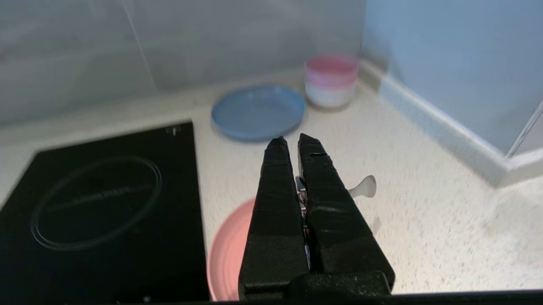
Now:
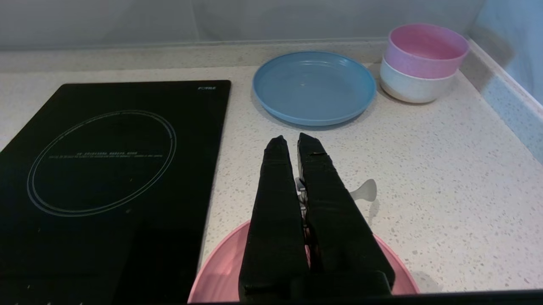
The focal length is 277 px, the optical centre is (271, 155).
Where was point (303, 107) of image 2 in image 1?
[255, 127]
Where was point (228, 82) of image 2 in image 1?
[190, 122]
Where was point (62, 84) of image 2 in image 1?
[36, 152]
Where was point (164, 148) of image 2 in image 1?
[152, 180]
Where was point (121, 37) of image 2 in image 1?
[87, 102]
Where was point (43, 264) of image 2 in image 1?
[74, 286]
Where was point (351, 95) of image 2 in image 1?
[289, 112]
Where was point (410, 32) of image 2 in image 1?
[319, 60]
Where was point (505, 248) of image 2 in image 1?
[412, 184]
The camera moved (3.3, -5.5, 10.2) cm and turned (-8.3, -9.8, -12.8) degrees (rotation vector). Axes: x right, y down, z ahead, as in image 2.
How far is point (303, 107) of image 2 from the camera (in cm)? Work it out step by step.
Match in image 1: (255, 127)
Lens distortion: small
With the camera's turn undone = (255, 127) rotated by (8.3, 9.8, 12.8) degrees = (314, 88)
Shift in y = 88 - 107 = -19 px
Pixels from centre = 88 - 155 = -67 px
Depth = (focal length * move down - pixels from centre * move ahead) / shift = (277 * (-5.5) - (-67) * 10.2) / (-19) = (-1523.5 - (-683.4)) / (-19) = -840.1 / (-19) = 44.2 cm
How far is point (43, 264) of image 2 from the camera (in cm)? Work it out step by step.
Match in image 1: (74, 286)
Lens distortion: small
With the camera's turn undone = (74, 286) rotated by (8.3, 9.8, 12.8) degrees = (128, 195)
Shift in x = 128 - 43 = 85 px
Pixels from centre = 128 - 271 = -143 px
Depth = (focal length * move right - pixels from centre * move ahead) / shift = (277 * 3.3 - (-143) * 10.2) / 85 = (914.1 - (-1458.6)) / 85 = 2372.7 / 85 = 27.9 cm
